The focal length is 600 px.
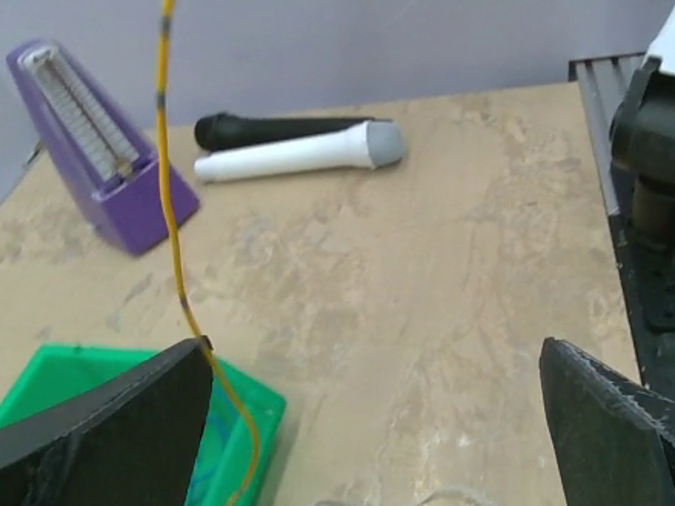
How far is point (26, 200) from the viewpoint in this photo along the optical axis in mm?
778

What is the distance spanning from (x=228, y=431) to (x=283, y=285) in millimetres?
149

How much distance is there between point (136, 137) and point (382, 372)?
13.78 inches

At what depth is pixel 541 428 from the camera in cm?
39.2

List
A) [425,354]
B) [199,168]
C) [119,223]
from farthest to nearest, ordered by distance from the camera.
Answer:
[199,168]
[119,223]
[425,354]

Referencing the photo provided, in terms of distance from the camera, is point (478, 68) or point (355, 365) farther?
point (478, 68)

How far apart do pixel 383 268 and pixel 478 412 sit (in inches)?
6.62

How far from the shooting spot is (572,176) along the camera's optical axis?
55.6 cm

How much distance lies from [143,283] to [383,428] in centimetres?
30.1

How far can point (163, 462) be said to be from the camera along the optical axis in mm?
123

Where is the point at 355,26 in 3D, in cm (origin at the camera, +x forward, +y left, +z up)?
(69.6, -2.2, 26.1)

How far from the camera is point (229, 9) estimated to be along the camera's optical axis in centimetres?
71.6

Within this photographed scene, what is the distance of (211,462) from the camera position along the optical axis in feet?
1.45

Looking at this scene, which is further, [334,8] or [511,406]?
[334,8]

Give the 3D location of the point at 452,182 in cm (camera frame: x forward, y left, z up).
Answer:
(59.3, -11.6, 7.1)

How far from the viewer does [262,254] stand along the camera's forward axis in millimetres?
592

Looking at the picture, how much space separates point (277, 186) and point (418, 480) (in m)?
0.37

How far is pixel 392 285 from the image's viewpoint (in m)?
0.52

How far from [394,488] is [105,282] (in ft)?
1.23

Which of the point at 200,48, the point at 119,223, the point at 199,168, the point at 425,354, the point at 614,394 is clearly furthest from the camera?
the point at 200,48

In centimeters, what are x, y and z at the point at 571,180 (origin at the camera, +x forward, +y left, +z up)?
(55.1, -22.3, 6.9)

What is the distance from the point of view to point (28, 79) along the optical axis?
55.5 centimetres

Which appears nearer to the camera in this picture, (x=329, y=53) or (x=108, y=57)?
(x=329, y=53)
